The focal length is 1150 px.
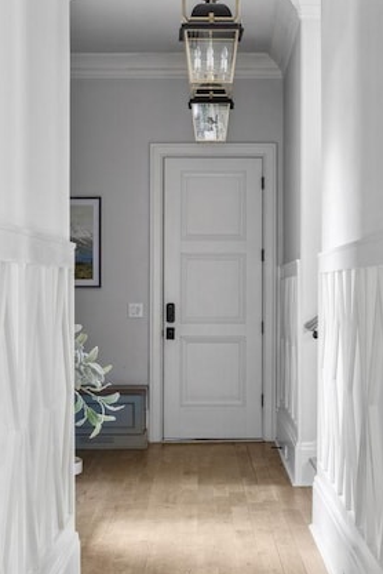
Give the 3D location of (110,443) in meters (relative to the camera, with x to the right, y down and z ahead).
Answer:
(-0.56, 1.09, 8.05)

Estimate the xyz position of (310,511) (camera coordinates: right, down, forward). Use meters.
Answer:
(0.61, 1.14, 5.82)

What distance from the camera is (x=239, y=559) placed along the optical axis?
4.79m

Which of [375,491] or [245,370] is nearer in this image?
[375,491]

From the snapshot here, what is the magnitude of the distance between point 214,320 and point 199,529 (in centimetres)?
324

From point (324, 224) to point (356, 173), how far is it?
1180 millimetres

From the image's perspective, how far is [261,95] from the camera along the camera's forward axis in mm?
8525

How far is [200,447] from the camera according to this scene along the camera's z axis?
26.7 ft

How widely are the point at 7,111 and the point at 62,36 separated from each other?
1.13m

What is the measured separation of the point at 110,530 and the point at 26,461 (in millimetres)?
2357

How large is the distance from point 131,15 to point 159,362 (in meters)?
2.58

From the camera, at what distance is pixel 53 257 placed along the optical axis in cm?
365

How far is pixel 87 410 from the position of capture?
285 inches

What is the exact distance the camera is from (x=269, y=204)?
851 centimetres

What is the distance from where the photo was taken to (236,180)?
8546 millimetres

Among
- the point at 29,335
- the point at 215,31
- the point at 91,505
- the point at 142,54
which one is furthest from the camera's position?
the point at 142,54

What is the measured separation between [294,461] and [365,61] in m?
3.50

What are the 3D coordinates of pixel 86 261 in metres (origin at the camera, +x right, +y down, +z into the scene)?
(-0.78, -0.19, 8.53)

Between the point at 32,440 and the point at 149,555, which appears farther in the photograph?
the point at 149,555

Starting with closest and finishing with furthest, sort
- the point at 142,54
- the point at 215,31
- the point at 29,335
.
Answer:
the point at 29,335
the point at 215,31
the point at 142,54

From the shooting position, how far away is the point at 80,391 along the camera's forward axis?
7570mm

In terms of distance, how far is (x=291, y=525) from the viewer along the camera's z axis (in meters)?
5.50

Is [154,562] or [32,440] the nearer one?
[32,440]
